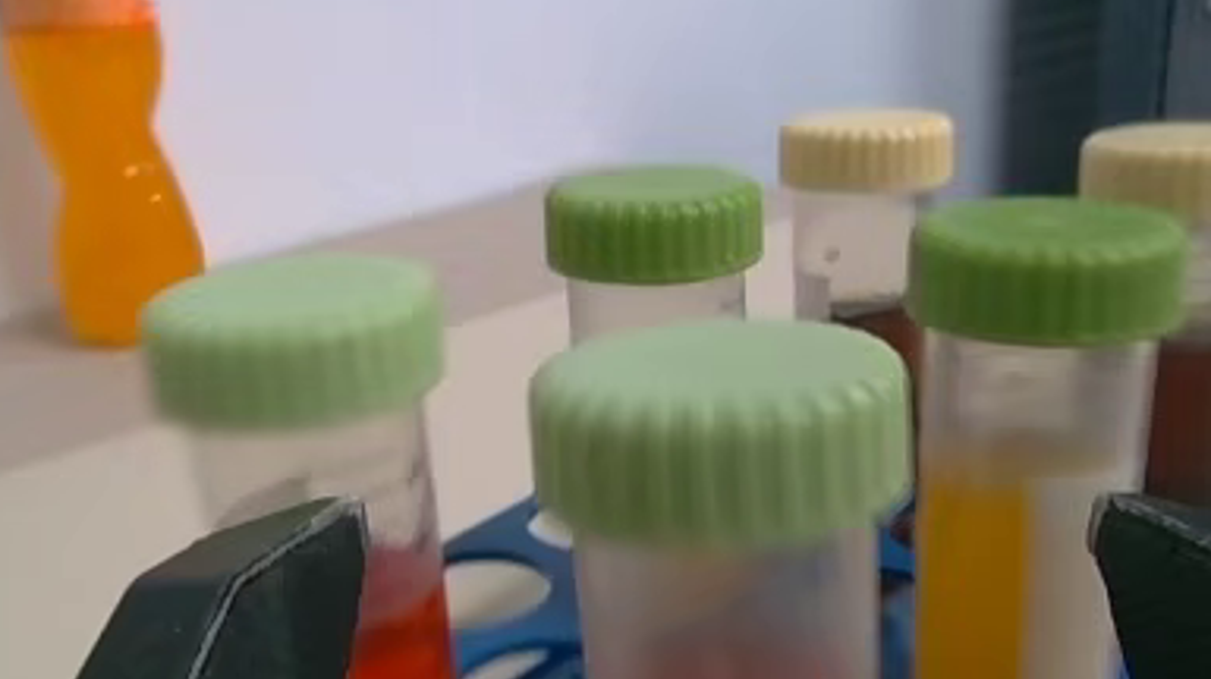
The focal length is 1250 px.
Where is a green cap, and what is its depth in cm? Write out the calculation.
Position in the image: (699, 435)
Opposite edges: (533, 433), (907, 433)
Span in the image = 907 - 533 = 374 px
Physical span ≈ 3.4 cm
Depth = focal length · physical span / span in the image = 1250 · 3.4 / 374 = 11.4 cm
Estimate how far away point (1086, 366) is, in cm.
15.8
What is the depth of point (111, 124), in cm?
51.3
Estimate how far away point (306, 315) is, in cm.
13.8
